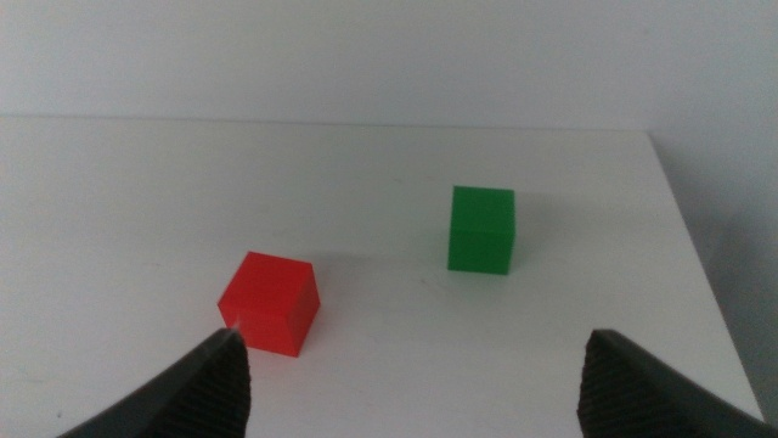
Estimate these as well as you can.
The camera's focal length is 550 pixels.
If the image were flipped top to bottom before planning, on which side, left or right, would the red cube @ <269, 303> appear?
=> Left
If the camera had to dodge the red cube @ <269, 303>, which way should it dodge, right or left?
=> Right
